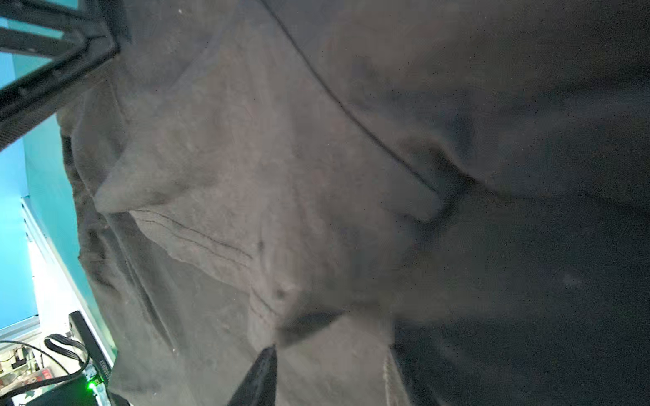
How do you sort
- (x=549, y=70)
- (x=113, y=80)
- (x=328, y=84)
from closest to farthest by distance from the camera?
1. (x=549, y=70)
2. (x=328, y=84)
3. (x=113, y=80)

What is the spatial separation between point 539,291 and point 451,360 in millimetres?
32

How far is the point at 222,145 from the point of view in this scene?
0.345 feet

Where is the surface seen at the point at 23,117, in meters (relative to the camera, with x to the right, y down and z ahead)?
(-0.131, -0.035, 0.122)

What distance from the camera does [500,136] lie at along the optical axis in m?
0.07

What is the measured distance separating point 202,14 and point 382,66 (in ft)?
0.24

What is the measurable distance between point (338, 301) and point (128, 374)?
283mm

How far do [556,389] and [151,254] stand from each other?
0.21m

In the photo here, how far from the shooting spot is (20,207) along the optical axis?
44.7cm

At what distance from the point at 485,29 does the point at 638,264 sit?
5.7cm

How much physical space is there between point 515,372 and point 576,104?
0.210ft

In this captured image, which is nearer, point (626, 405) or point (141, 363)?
point (626, 405)

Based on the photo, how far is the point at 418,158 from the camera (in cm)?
7.7

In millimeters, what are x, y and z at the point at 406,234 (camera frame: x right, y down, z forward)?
(24, 9, 84)

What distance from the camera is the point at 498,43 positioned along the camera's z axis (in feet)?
0.21

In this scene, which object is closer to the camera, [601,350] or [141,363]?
[601,350]

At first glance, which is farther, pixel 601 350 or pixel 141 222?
pixel 141 222

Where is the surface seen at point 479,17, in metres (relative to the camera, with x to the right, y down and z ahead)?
(0.035, -0.040, 0.065)

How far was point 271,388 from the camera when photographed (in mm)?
84

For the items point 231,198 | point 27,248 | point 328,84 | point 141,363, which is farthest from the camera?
point 27,248

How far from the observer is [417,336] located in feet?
0.29

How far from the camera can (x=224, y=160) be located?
4.22 inches

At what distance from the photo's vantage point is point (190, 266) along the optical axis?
0.16m
